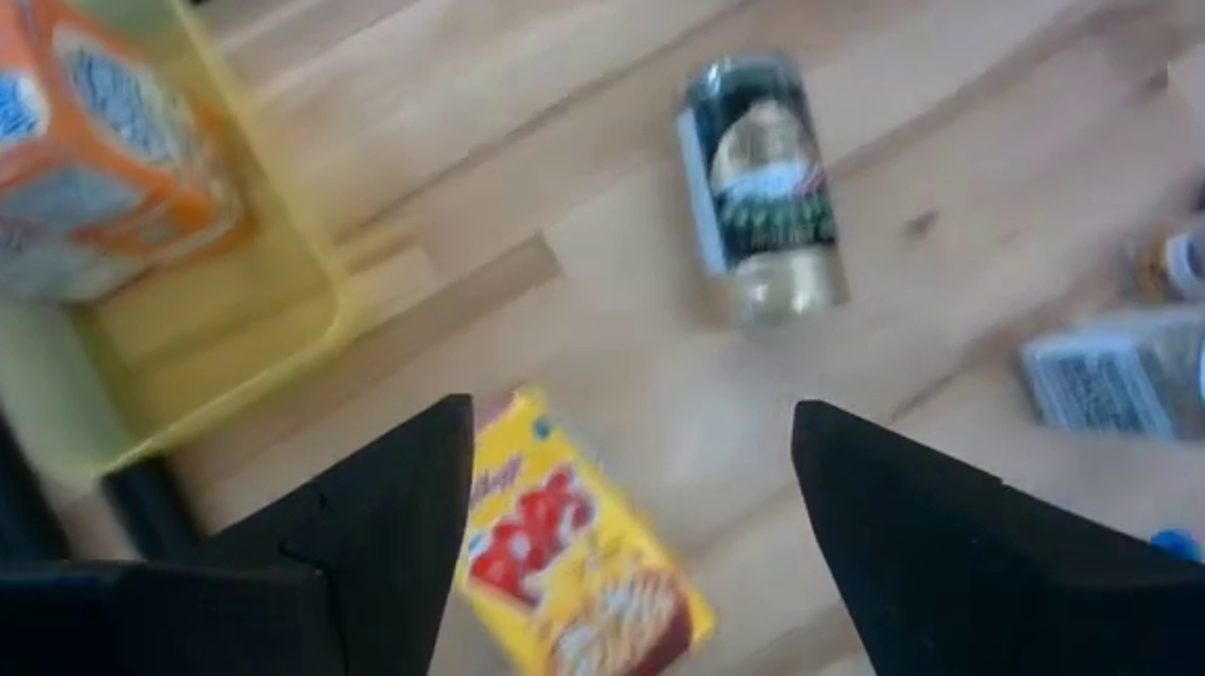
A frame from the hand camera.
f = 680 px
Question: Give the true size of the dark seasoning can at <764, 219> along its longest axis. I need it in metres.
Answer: Maybe 0.109 metres.

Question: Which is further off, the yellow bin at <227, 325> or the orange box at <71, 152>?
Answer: The yellow bin is deeper.

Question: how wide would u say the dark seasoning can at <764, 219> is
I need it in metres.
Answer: Somewhere near 0.055 metres.

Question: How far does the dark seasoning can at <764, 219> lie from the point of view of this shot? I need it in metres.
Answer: That's 0.269 metres.

